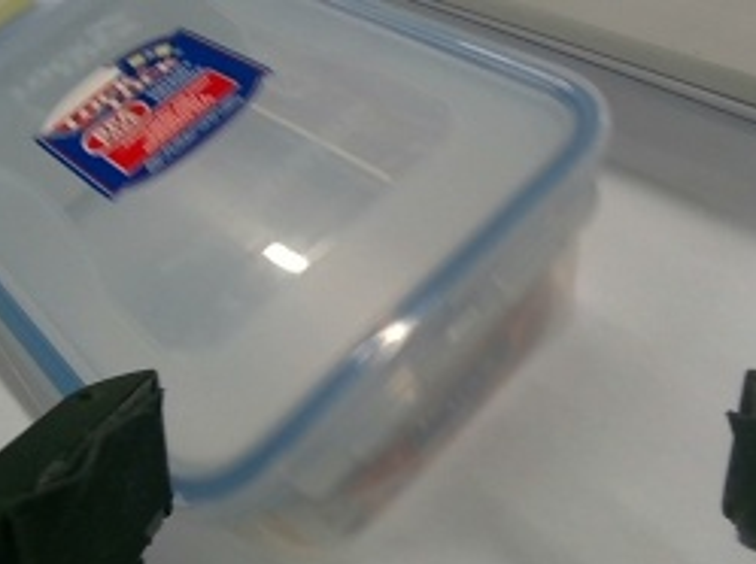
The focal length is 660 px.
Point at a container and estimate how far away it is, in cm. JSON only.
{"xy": [247, 195], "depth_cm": 14.4}
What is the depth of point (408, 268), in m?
0.126
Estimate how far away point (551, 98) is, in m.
0.142
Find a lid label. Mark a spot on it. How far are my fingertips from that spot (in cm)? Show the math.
Where the fingertips would meet: pixel (442, 414), depth ≈ 11.2 cm
Lid label: pixel (156, 101), depth ≈ 16.5 cm
Ahead = object depth - fingertip depth = 16.5 - 11.2 = 5.3 cm
Right of the fingertips ≈ -6.8 cm
Down from the fingertips ≈ -7.5 cm
Total distance = √(ahead² + right² + down²) = √(5.3² + (-6.8)² + (-7.5)²) = 11.4 cm
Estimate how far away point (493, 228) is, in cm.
12.8
